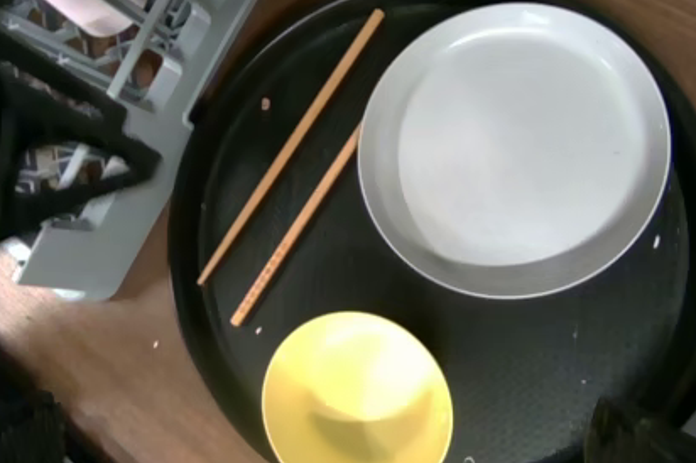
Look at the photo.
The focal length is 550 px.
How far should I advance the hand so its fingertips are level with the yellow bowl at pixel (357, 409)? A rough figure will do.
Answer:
0.22 m
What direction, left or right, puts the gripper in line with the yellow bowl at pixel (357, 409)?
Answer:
Right
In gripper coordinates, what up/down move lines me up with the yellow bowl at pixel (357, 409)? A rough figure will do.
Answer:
0.21 m down
